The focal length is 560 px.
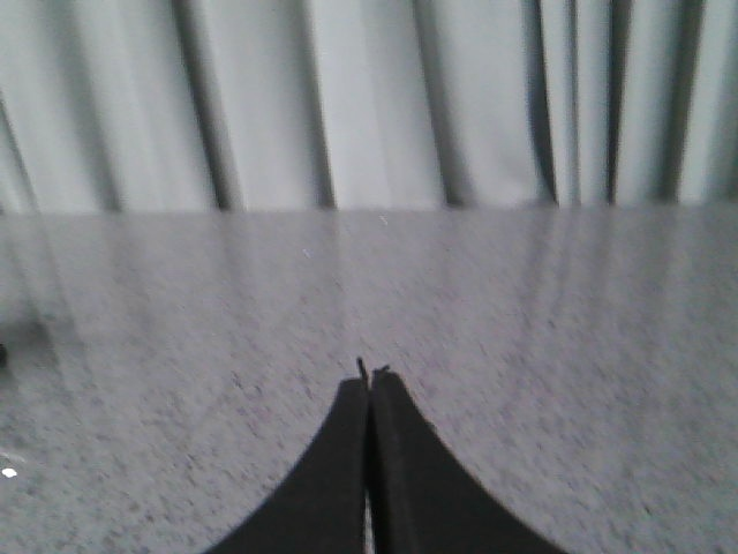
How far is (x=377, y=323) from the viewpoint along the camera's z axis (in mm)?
388

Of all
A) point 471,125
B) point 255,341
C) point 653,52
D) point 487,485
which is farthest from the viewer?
point 471,125

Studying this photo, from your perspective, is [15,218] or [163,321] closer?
[163,321]

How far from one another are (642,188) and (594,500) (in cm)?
42.2

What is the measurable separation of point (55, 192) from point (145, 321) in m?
0.426

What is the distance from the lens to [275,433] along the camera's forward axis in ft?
0.960

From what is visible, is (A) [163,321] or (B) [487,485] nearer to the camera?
(B) [487,485]

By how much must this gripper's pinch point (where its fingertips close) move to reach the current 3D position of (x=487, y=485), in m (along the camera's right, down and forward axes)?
(0.048, 0.063, 0.128)

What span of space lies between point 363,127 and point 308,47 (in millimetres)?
111

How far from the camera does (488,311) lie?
389 millimetres

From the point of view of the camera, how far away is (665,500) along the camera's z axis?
0.746ft

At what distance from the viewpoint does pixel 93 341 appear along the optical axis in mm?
407

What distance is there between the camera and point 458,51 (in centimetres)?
57.5

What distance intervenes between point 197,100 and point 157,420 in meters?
0.458

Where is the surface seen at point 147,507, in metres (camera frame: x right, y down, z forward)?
(-0.101, 0.108, 0.255)

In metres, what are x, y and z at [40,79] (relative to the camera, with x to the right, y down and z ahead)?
(-0.398, -0.223, 0.683)

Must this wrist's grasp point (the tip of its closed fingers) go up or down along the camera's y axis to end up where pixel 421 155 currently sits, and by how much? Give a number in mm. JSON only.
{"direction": "up", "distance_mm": 147}

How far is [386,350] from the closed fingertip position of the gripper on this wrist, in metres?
0.239

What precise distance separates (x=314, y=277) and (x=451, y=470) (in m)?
0.401

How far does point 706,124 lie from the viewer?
520 mm

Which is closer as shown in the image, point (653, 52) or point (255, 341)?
point (255, 341)

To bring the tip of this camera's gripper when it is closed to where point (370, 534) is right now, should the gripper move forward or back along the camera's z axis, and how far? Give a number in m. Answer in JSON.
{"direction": "forward", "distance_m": 0.097}

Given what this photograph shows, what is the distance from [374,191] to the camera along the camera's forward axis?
62.4cm

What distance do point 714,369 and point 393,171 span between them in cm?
37.4

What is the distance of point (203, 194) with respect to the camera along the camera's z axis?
2.266 ft

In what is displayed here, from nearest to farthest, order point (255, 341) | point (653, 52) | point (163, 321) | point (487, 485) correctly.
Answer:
1. point (487, 485)
2. point (255, 341)
3. point (163, 321)
4. point (653, 52)

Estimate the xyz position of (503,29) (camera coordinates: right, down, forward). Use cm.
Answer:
(12.5, -22.7, 54.9)
